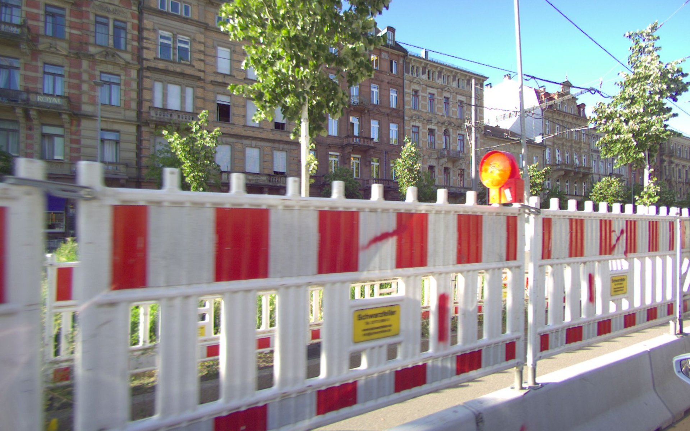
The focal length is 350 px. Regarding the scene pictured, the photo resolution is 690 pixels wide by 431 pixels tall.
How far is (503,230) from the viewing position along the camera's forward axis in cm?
199

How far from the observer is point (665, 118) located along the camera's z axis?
10.3 m

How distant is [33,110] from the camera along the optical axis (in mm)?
21739

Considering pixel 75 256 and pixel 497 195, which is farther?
pixel 497 195

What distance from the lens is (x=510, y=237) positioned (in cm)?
203

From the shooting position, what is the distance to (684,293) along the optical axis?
334 centimetres

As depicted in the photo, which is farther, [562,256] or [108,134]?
[108,134]

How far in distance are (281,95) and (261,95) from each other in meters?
0.08

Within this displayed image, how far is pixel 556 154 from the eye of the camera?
5154 cm

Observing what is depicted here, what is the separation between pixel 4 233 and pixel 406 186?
24404 mm

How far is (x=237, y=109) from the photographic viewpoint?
1290 millimetres

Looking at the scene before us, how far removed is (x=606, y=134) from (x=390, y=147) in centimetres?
2611

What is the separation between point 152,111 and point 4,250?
14381mm

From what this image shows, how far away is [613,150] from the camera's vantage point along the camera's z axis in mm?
9858

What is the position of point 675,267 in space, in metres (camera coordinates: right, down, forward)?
(3.04, 0.43, 3.28)

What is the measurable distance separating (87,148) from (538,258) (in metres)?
28.6

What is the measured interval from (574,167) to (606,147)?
50775 mm

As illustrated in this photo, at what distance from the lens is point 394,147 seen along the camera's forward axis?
1425 inches

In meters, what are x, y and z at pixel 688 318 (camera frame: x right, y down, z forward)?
(5.41, 1.53, 5.61)

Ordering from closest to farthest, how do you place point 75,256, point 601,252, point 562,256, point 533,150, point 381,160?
point 562,256 < point 601,252 < point 75,256 < point 381,160 < point 533,150

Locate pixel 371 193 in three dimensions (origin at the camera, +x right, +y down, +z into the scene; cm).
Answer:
(235, -235, 3491)

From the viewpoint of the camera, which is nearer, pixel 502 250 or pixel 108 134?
pixel 502 250

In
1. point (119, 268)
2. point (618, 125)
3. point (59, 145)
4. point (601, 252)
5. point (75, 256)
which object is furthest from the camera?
point (59, 145)
